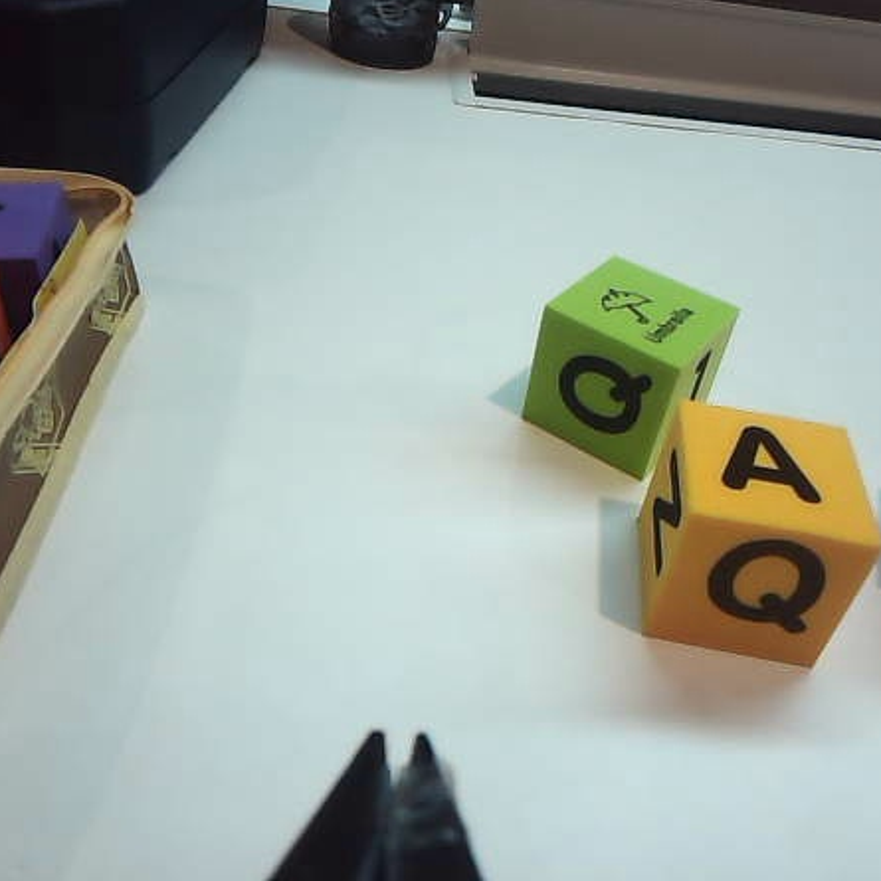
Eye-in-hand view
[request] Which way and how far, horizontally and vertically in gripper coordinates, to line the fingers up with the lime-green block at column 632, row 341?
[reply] The alignment correction needed for the lime-green block at column 632, row 341 in the gripper's own frame is 0.056 metres right and 0.043 metres down.
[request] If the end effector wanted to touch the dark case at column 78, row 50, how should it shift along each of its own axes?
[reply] I'd say 0.161 metres left, 0.028 metres up and 0.331 metres forward.
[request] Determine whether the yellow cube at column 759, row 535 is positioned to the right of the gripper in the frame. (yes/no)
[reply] Yes.
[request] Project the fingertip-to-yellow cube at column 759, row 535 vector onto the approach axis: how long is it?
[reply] 0.124 metres forward.
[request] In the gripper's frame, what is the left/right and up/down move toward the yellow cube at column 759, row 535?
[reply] The sideways and vertical offset from the gripper's axis to the yellow cube at column 759, row 535 is 0.079 metres right and 0.063 metres down.
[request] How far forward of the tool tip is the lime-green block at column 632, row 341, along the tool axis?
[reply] Approx. 0.202 metres.
